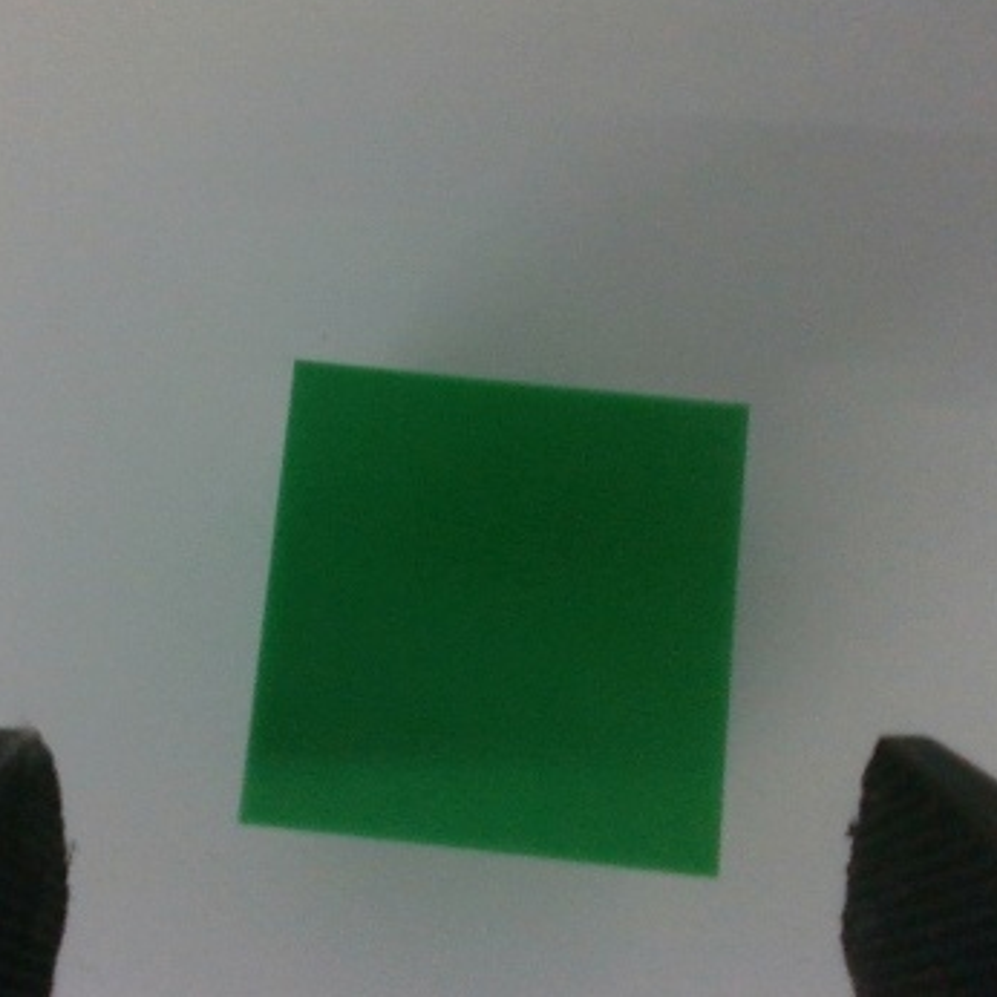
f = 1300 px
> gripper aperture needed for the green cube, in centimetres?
4.8
